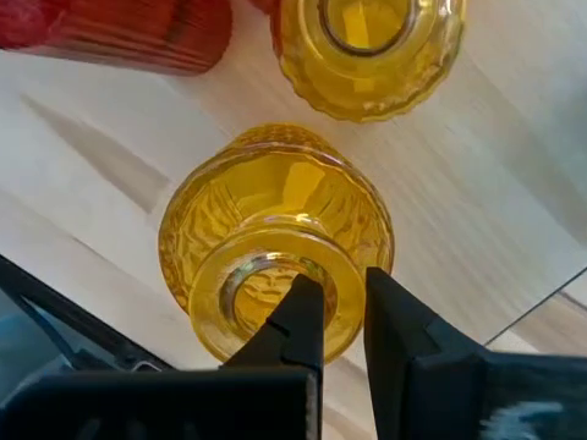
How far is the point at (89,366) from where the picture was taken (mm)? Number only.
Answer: 301
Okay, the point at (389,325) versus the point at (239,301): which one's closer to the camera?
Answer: point at (389,325)
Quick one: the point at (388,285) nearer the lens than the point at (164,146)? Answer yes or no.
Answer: Yes
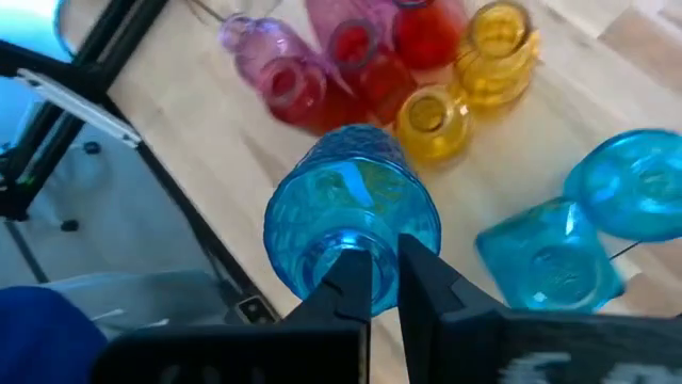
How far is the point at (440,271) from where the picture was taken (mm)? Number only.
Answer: 78
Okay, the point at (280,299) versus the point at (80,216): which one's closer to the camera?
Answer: point at (280,299)
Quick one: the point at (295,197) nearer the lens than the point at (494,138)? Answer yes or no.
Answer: Yes
